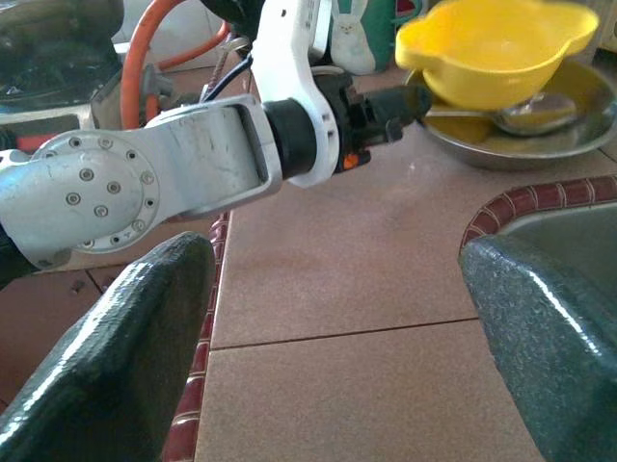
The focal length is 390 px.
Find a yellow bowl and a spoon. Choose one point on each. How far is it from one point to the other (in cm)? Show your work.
Yellow bowl: pixel (485, 53), depth ≈ 33.0 cm
Spoon: pixel (545, 113), depth ≈ 30.1 cm
Offset across the image ≈ 6.9 cm
Depth offset = 33.0 − 30.1 = 2.9 cm
Distance = √(offset across the image² + depth offset²) = √(6.9² + 2.9²) = 7.5 cm
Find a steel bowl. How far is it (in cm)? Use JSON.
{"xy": [519, 154], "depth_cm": 26.1}
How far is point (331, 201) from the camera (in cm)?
28.5
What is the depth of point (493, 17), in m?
0.324
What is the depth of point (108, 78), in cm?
59.0
